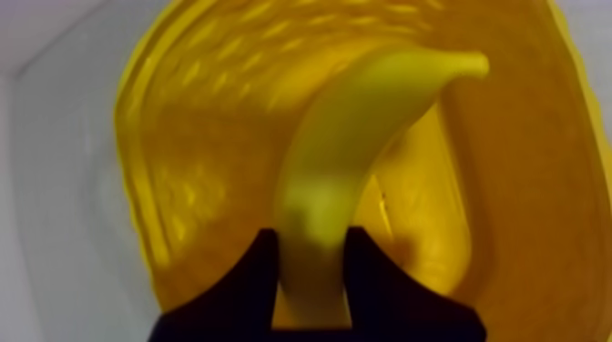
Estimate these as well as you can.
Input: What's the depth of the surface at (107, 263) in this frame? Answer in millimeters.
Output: It's roughly 291 millimeters from the lens.
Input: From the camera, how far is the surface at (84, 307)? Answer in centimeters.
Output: About 30 centimeters.
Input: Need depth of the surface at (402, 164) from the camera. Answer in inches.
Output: It's about 8 inches away.
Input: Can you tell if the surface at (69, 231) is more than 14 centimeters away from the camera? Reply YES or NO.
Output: YES
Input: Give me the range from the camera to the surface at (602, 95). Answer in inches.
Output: Around 7 inches.
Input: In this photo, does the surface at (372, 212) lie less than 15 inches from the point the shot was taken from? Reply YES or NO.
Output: YES
